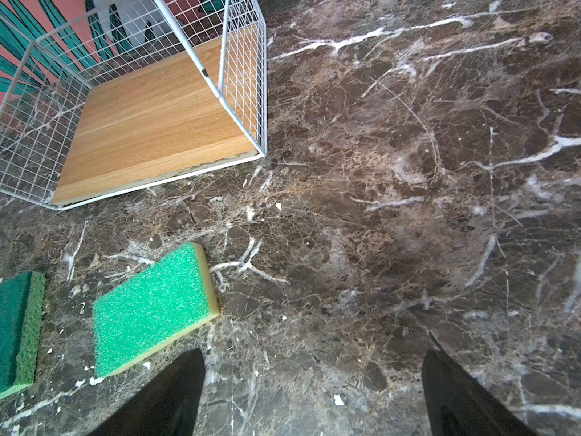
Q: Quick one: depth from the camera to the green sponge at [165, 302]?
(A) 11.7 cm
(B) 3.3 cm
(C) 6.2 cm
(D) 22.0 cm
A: (D)
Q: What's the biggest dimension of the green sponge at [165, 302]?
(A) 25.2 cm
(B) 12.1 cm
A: (B)
